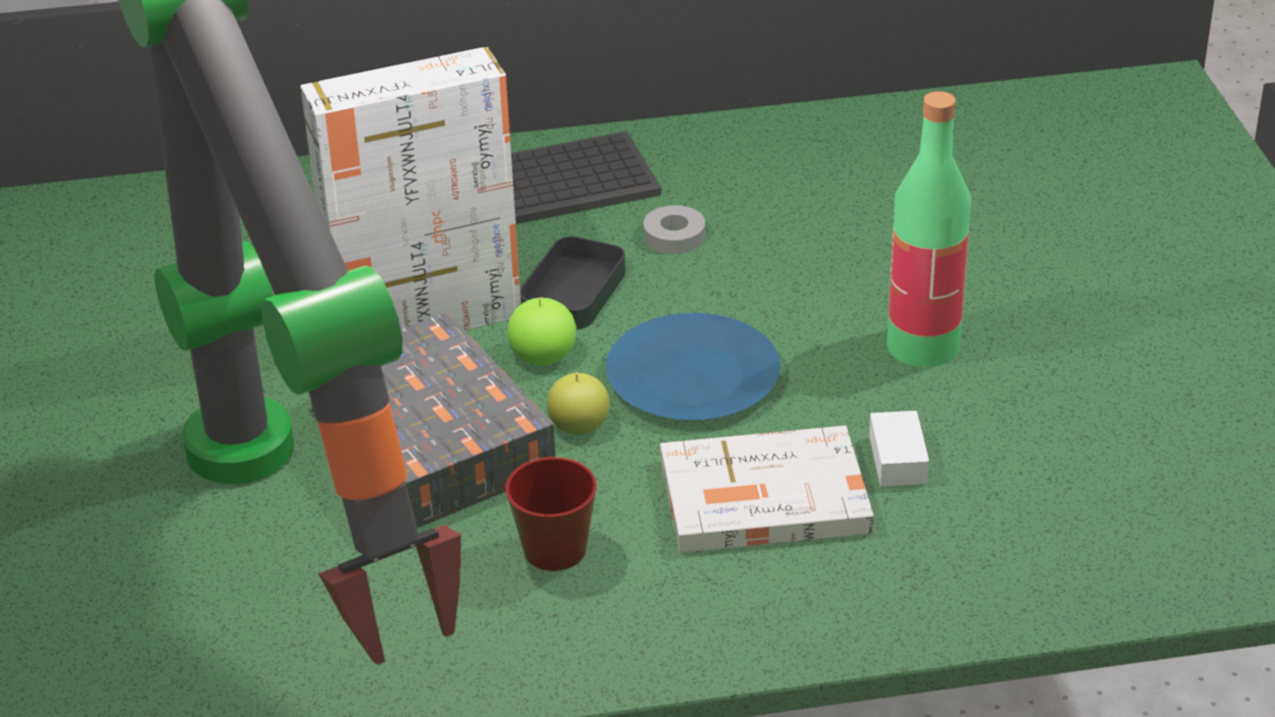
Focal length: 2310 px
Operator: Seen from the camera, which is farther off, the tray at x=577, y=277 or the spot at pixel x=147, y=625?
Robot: The tray at x=577, y=277.
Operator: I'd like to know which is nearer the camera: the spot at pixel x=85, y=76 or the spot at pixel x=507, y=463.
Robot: The spot at pixel x=507, y=463.
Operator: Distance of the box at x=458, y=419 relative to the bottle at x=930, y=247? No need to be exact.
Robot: 0.5 metres.
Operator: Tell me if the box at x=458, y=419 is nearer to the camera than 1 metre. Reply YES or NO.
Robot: NO.
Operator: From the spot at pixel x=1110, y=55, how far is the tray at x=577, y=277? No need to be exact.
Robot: 0.8 metres.
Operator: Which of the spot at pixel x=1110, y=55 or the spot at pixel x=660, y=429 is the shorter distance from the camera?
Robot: The spot at pixel x=660, y=429.
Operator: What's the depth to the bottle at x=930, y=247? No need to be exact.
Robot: 2.3 metres.
